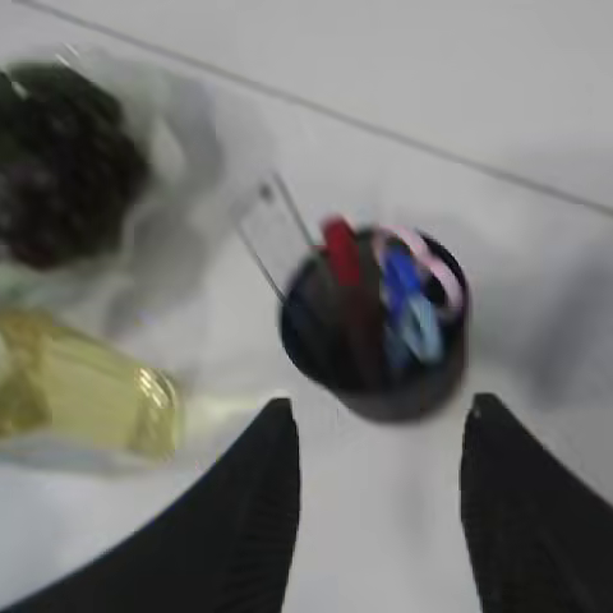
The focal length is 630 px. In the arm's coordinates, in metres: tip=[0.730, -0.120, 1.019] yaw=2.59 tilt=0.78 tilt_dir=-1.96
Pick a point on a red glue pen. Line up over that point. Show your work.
Red glue pen: pixel (342, 253)
Where the gripper would land: (435, 472)
Error right in the image ≈ -0.032 m
Error up in the image ≈ 0.086 m
Image right, in the arm's axes = (cos(yaw), sin(yaw)) = (cos(2.59), sin(2.59)) = (-0.852, 0.524)
Image up, in the arm's axes = (-sin(yaw), cos(yaw)) = (-0.524, -0.852)
Move = error right * image right + error up * image up = -0.032 * (-0.852, 0.524) + 0.086 * (-0.524, -0.852) = (-0.018, -0.090) m
Target = tip + move = (0.730, -0.120) + (-0.018, -0.090) = (0.712, -0.210) m
Length of the move = sqrt((-0.018)^2 + (-0.090)^2) = 0.092 m
Already lined up (within 0.02 m)? 0.092 >= 0.02, so no
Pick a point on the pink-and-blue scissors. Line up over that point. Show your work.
Pink-and-blue scissors: pixel (418, 291)
Where the gripper would land: (435, 472)
Error right in the image ≈ 0.001 m
Error up in the image ≈ 0.064 m
Image right, in the arm's axes = (cos(yaw), sin(yaw)) = (cos(2.59), sin(2.59)) = (-0.852, 0.524)
Image up, in the arm's axes = (-sin(yaw), cos(yaw)) = (-0.524, -0.852)
Move = error right * image right + error up * image up = 0.001 * (-0.852, 0.524) + 0.064 * (-0.524, -0.852) = (-0.034, -0.054) m
Target = tip + move = (0.730, -0.120) + (-0.034, -0.054) = (0.696, -0.174) m
Length of the move = sqrt((-0.034)^2 + (-0.054)^2) = 0.064 m
Already lined up (within 0.02 m)? 0.064 >= 0.02, so no
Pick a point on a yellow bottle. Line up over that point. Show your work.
Yellow bottle: pixel (79, 402)
Where the gripper would land: (435, 472)
Error right in the image ≈ -0.146 m
Error up in the image ≈ 0.027 m
Image right, in the arm's axes = (cos(yaw), sin(yaw)) = (cos(2.59), sin(2.59)) = (-0.852, 0.524)
Image up, in the arm's axes = (-sin(yaw), cos(yaw)) = (-0.524, -0.852)
Move = error right * image right + error up * image up = -0.146 * (-0.852, 0.524) + 0.027 * (-0.524, -0.852) = (0.110, -0.100) m
Target = tip + move = (0.730, -0.120) + (0.110, -0.100) = (0.840, -0.220) m
Length of the move = sqrt(0.110^2 + (-0.100)^2) = 0.149 m
Already lined up (within 0.02 m)? 0.149 >= 0.02, so no
